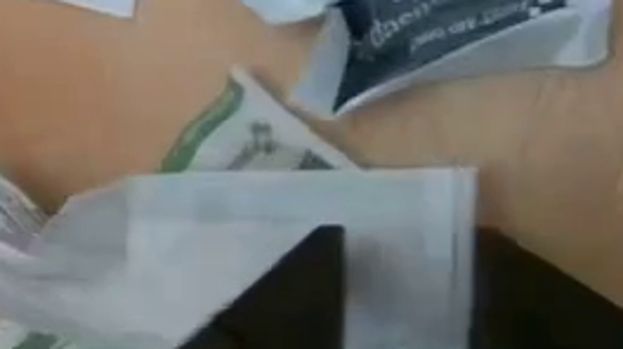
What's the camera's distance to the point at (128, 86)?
132 mm
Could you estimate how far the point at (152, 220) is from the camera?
124 mm
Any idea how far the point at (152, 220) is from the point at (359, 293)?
36 mm
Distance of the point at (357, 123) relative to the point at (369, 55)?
11 mm
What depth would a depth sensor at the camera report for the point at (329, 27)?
109 mm
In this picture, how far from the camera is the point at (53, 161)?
138 mm
